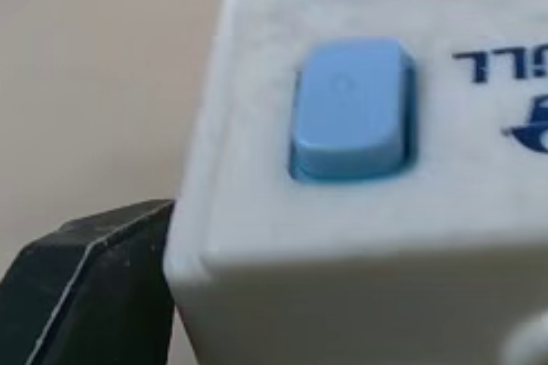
Suppose a calibration error shifted a marker from the blue switch to the charger. In which direction is the shift, right or left?
A. left
B. right
Answer: B.
Suppose the picture is mirrored left-to-right. Is the blue switch then to the left or right of the charger?
A. right
B. left
Answer: A.
Which would hide a larger part of the camera image when carried close to the lens, the charger or the blue switch?
A. the blue switch
B. the charger
Answer: B.
If a sorter got both items wrong, which would it have put in the 'small' bin: the blue switch or the charger?
A. the blue switch
B. the charger
Answer: B.
